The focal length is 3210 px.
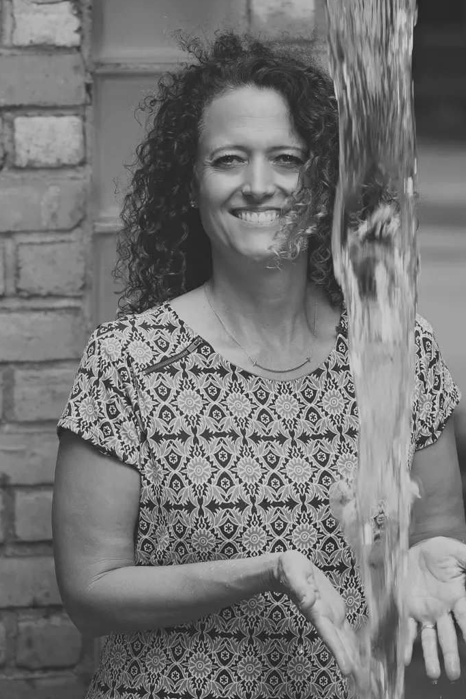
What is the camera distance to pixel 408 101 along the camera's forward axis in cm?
548

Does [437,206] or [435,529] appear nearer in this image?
[435,529]

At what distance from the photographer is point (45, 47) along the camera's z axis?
5.90 m

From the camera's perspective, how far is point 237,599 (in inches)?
171

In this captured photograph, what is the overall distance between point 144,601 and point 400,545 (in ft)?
1.50

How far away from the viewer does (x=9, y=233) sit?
19.3 feet

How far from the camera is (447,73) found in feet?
159

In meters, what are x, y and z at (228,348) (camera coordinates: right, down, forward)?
(-0.01, 0.00, 4.66)

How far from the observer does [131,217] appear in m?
5.04

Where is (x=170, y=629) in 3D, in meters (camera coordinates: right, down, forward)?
(-0.09, 0.40, 4.59)

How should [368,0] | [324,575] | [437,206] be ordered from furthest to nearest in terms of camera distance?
1. [437,206]
2. [368,0]
3. [324,575]

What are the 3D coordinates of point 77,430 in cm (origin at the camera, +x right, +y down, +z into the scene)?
(-22, 11, 448)

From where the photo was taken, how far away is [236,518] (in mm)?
4500

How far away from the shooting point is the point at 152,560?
4.57 m

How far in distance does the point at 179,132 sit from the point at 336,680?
858 mm

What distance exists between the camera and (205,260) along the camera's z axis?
4.98 meters

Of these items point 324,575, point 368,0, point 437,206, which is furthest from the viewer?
point 437,206

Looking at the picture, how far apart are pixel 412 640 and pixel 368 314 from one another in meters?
0.60

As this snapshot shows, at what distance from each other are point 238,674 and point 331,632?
18.8 inches

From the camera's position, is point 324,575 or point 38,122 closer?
point 324,575

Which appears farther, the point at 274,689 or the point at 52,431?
the point at 52,431

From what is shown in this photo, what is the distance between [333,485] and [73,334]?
4.96 ft

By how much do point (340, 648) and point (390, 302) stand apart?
3.06 ft
